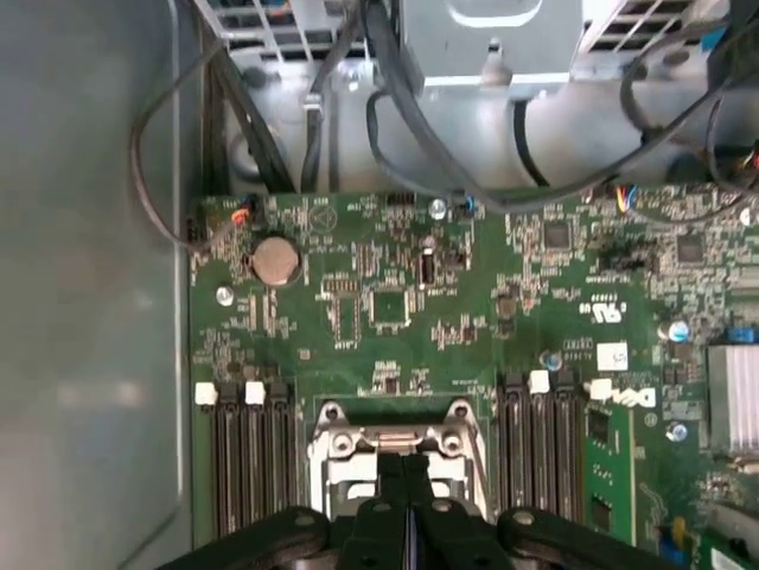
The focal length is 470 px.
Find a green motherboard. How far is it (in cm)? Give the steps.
Position in the image: (394, 308)
Edges: (192, 379), (708, 379)
Size in pixels = 708 - 192 = 516 px
Physical size ~ 22.5 cm
Depth = focal length * physical size / size in pixels = 470 * 22.5 / 516 = 20.5 cm
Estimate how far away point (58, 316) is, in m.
0.131
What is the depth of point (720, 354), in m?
0.194
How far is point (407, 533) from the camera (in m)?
0.108
